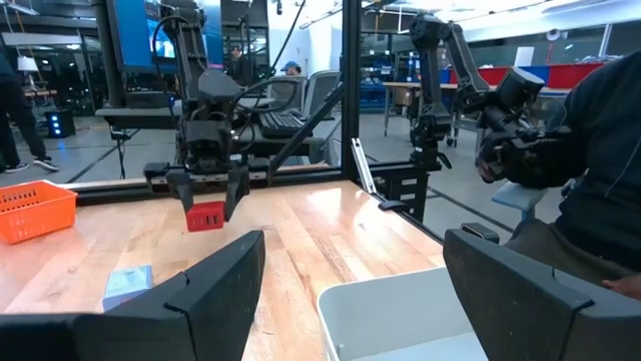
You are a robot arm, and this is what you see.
<question>Is the red block seen at (x=205, y=215)'s width under 12 cm?</question>
<answer>Yep.</answer>
<question>Tell me the distance from the viewpoint to the red block seen at (x=205, y=215). Answer in cm. Reply in plain English.</question>
<answer>42.9 cm or so.</answer>
